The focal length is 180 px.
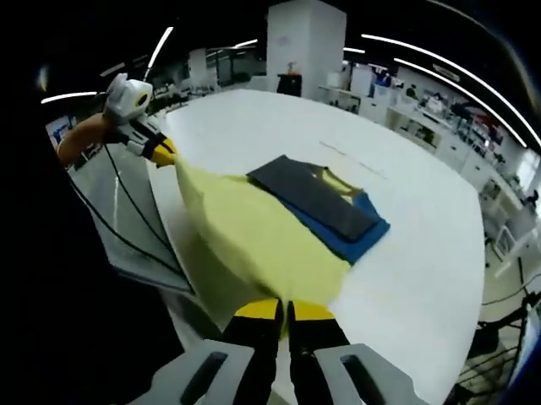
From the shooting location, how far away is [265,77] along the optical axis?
1477 mm

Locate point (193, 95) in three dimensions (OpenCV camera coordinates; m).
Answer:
(-2.552, -3.555, 3.903)

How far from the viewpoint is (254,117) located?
0.80 metres

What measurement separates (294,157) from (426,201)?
440 millimetres

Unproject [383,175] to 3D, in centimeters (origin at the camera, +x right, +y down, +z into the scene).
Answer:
(32.2, -13.1, 48.6)

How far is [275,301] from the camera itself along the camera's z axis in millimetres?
103

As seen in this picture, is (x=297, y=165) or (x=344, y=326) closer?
(x=344, y=326)

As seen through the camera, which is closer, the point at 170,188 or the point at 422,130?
the point at 170,188

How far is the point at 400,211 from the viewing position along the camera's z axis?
381 mm

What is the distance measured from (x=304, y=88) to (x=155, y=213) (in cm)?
287.9

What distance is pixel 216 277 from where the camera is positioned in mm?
273

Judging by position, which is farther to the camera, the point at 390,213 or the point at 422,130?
the point at 422,130

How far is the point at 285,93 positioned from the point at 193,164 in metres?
2.63

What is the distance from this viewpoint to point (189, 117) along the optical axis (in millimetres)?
883

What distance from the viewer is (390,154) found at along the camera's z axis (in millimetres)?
598

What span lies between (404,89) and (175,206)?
655.5 cm

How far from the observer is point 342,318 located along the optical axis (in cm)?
22.6

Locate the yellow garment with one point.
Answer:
(254, 236)
